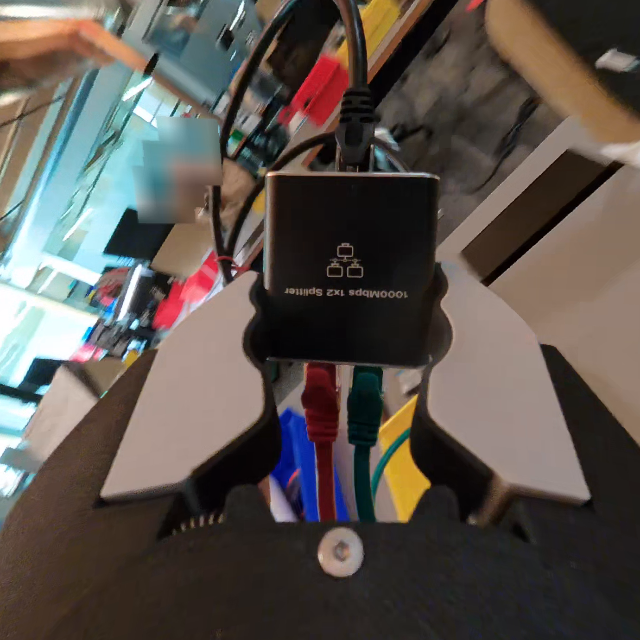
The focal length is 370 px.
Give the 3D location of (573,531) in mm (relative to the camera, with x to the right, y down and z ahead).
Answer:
(38, 31, 55)

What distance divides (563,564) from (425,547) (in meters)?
0.020

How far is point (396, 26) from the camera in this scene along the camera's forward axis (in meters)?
1.395

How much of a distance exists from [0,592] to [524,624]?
0.220 ft

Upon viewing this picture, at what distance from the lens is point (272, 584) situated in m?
0.050

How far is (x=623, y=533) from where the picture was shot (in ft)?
0.177

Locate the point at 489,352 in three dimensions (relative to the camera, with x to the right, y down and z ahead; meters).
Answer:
(0.041, 0.007, 0.086)

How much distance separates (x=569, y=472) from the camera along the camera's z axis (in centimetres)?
6.2

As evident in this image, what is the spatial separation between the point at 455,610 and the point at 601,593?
0.069ft

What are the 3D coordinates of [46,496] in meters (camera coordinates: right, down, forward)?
(-0.043, 0.028, 0.066)

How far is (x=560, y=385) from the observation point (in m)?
0.077

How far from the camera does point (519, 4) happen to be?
13.62 inches

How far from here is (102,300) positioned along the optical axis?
2692mm

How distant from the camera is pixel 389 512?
0.557 meters

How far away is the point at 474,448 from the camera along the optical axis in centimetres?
6.7
